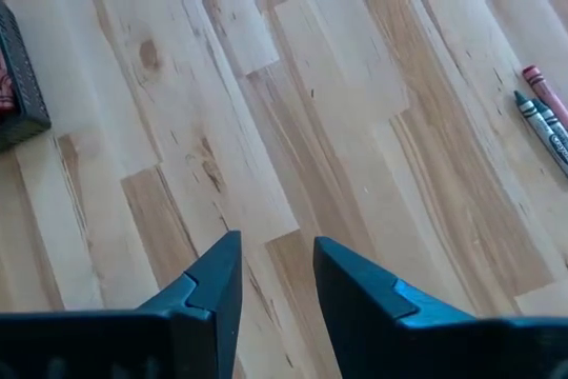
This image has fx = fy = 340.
Where should a robot be, right or left of the grey crayon at (x=562, y=157), to push it away from the side edge of the picture it's nearest?
right
Suppose the grey crayon at (x=562, y=157) was the goal and the gripper had been traveling to the right as the camera sees it. Has it overshot or stopped short?
stopped short
